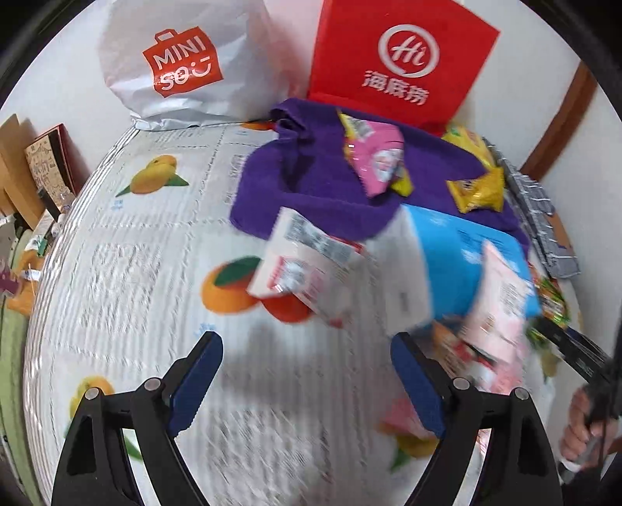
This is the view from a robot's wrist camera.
[request] Checking: how far is pixel (333,422) from pixel (409,266) in inches?
[reply] 4.6 inches
[request] Would you say pixel (289,453) lies more than 11 inches from where the camera is? (Y/N)
[reply] N
[request] Looking at this photo, what's the depth of pixel (298,355) in inches?
[reply] 6.0 inches
[request] what's the real distance pixel (123,211) to pixel (298,355)
(Unit: inches)
[reply] 8.4 inches
[request] So how far away from us is pixel (333,422) in this picture in inches?
[reply] 5.3 inches
